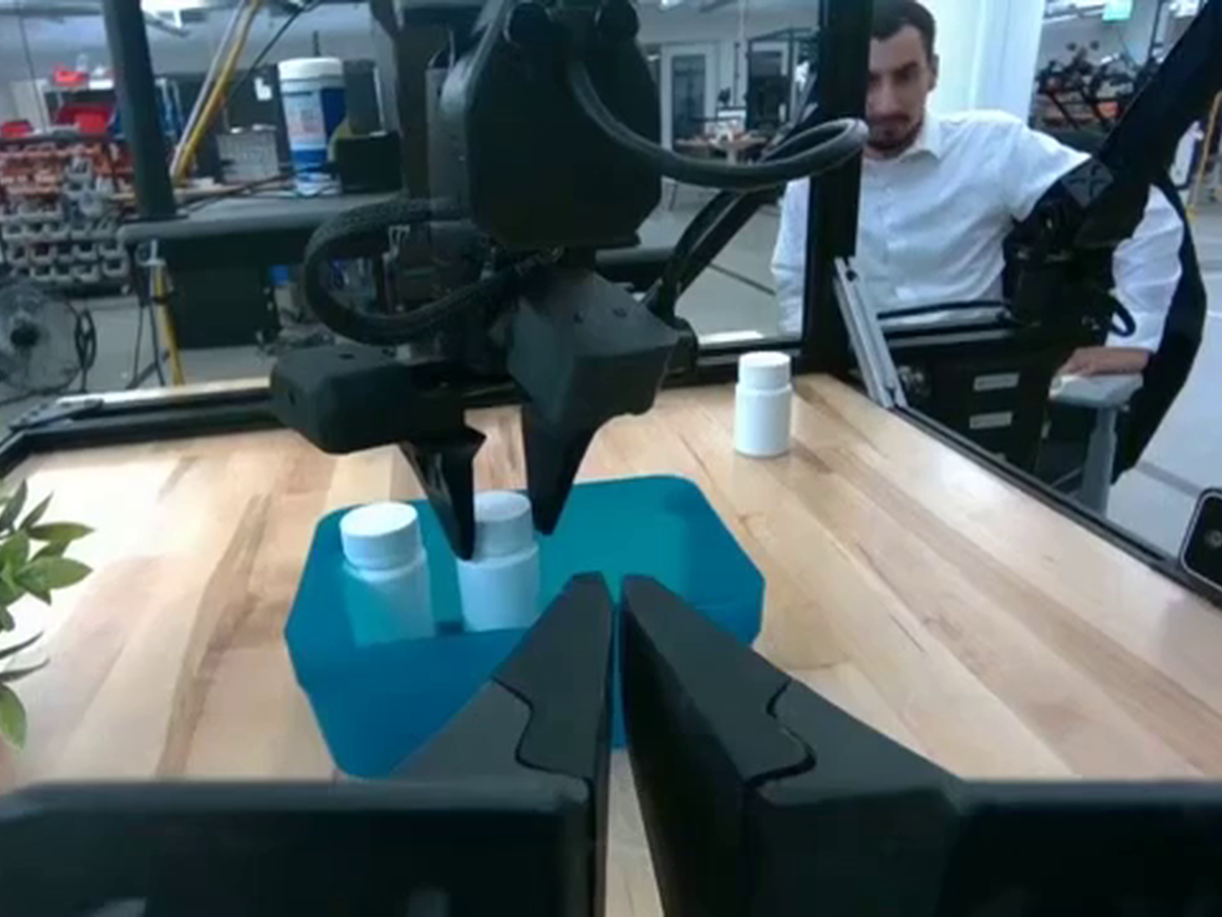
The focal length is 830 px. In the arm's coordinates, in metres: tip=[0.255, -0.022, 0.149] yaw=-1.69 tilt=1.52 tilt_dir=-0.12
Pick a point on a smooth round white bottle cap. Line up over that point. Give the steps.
Smooth round white bottle cap: pixel (383, 546)
Spot straight below the gripper: below the image
Offset right in the image ~ -0.088 m
Offset up in the image ~ 0.239 m
Image right, in the arm's axes = (cos(yaw), sin(yaw)) = (cos(-1.69), sin(-1.69)) = (-0.119, -0.993)
Image up, in the arm's axes = (-sin(yaw), cos(yaw)) = (0.993, -0.119)
Move = offset right * image right + offset up * image up = -0.088 * (-0.119, -0.993) + 0.239 * (0.993, -0.119) = (0.248, 0.059) m
New position = tip + move = (0.255, -0.022) + (0.248, 0.059) = (0.503, 0.037) m
Distance to move = sqrt(0.248**2 + 0.059**2) = 0.255 m
Already lined up (within 0.02 m)? 0.255 >= 0.02, so no
